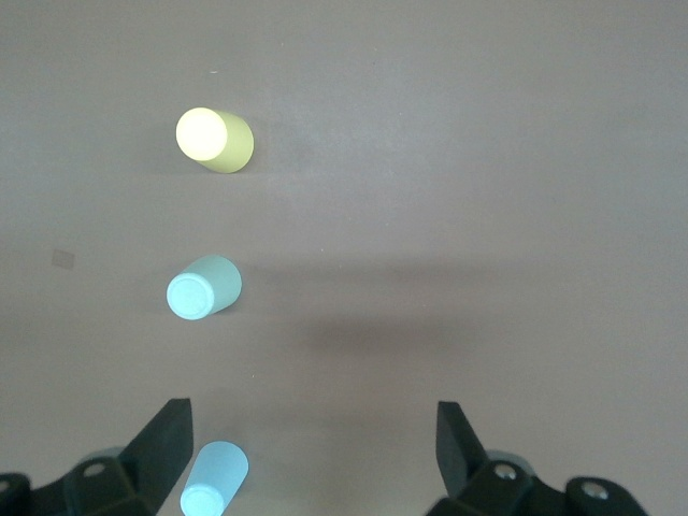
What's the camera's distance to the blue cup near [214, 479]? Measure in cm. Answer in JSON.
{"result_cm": 53.5}
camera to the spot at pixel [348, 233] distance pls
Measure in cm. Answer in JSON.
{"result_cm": 54.7}
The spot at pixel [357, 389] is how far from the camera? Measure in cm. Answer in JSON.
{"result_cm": 58.0}
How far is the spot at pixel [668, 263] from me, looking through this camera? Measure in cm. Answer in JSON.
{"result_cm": 54.1}
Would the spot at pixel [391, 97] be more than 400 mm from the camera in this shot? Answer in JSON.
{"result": true}
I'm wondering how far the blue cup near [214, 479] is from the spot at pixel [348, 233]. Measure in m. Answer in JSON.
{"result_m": 0.364}
